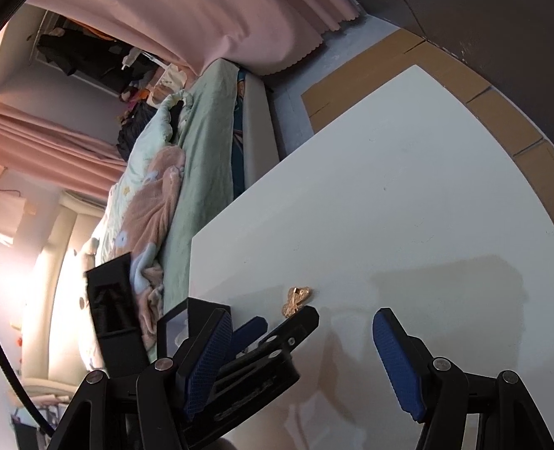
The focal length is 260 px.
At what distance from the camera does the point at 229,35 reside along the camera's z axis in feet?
3.847

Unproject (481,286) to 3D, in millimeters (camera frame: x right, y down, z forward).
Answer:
(126, 36, 119)

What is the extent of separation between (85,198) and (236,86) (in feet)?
6.663

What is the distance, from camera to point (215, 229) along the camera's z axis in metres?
0.396

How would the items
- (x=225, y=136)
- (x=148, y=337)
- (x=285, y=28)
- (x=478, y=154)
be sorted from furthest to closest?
(x=285, y=28) → (x=225, y=136) → (x=148, y=337) → (x=478, y=154)

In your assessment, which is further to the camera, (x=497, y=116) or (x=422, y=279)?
(x=497, y=116)

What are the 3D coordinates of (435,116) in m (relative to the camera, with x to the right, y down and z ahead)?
(0.136, -0.100, 0.181)

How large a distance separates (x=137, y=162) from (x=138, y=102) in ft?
4.538

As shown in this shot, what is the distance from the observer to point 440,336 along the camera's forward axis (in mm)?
128

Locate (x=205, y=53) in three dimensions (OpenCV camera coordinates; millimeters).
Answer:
(-445, -1024, 1237)

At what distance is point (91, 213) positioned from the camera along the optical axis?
2096 millimetres

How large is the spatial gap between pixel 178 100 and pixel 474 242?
116.9 cm

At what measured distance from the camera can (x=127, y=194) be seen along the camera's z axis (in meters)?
0.962

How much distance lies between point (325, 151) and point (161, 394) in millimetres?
265

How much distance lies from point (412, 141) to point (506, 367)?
0.189 metres

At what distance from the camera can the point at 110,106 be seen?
1.981 meters

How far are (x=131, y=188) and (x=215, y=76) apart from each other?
2.020 ft

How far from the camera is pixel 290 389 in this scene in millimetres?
196

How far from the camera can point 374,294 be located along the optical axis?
17.6cm

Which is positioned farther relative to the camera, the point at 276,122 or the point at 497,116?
the point at 276,122

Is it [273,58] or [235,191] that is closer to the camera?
[235,191]

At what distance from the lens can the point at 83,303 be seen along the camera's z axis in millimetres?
1347

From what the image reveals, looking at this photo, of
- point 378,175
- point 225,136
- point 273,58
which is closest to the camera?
point 378,175
